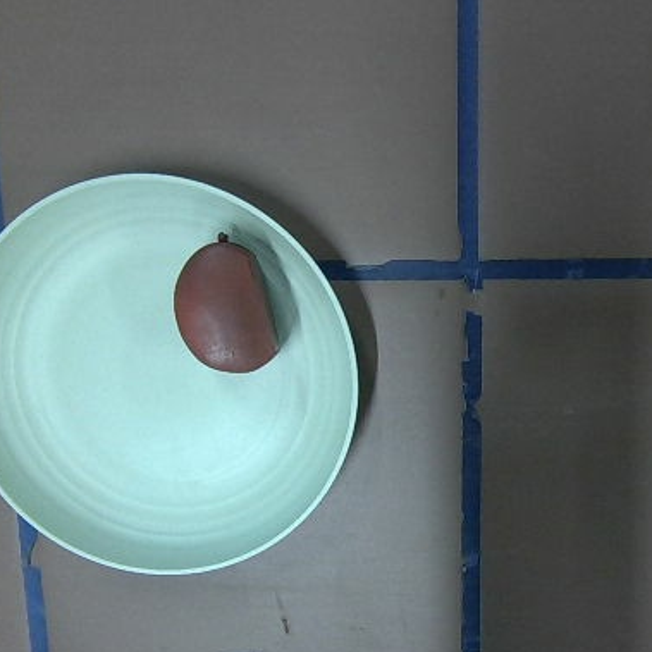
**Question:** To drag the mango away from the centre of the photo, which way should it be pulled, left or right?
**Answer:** Left.

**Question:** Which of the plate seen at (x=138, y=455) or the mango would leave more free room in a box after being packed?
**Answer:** The mango.

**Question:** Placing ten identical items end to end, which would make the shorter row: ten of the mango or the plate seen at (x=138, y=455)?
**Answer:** The mango.

